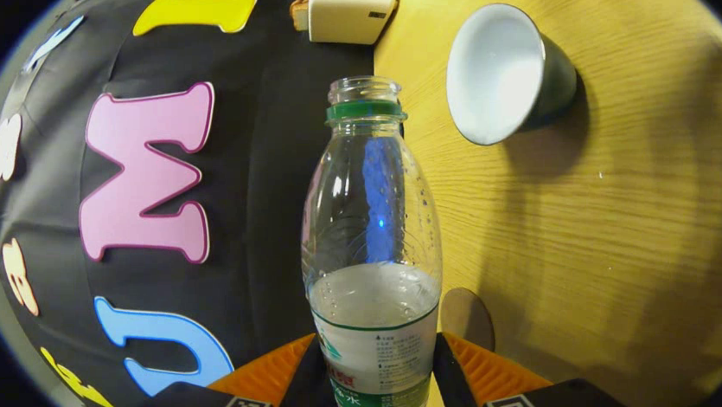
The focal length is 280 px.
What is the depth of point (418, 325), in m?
0.099
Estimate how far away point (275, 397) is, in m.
0.072
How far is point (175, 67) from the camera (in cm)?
37.1
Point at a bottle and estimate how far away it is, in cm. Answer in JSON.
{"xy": [368, 220], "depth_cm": 9.4}
